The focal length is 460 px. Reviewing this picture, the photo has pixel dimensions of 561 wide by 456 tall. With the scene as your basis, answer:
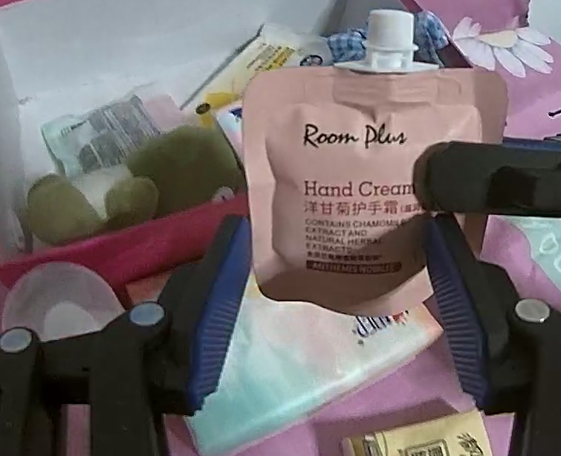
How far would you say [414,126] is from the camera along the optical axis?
0.362ft

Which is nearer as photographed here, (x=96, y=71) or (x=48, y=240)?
(x=48, y=240)

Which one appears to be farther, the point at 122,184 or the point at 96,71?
the point at 96,71

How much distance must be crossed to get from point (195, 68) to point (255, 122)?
0.805 feet

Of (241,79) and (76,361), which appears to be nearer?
(76,361)

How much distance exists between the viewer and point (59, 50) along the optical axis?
0.897 feet

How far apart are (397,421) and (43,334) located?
0.610ft

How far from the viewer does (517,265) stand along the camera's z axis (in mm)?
292

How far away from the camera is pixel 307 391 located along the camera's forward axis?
189 millimetres

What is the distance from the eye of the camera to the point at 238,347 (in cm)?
19.3

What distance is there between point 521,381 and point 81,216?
16.9 cm

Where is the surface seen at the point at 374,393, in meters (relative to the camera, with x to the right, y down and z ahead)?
(0.049, 0.095, 0.243)

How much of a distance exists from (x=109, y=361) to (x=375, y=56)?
0.298 feet

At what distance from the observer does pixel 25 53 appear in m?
0.261

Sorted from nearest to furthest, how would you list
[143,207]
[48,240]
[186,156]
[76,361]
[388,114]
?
[76,361]
[388,114]
[48,240]
[143,207]
[186,156]

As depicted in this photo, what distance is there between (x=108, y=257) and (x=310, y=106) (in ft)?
0.373

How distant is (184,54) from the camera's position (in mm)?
327

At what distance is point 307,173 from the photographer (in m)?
0.117

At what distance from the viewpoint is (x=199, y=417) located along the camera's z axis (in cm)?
17.6

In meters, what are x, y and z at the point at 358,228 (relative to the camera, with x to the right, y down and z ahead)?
(0.020, 0.000, 0.119)

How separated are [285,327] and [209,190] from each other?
0.077m

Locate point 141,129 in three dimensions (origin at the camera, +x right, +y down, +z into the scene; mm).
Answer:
(-90, -59, 279)

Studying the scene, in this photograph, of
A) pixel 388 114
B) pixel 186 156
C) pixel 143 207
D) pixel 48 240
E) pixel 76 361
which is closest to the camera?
pixel 76 361
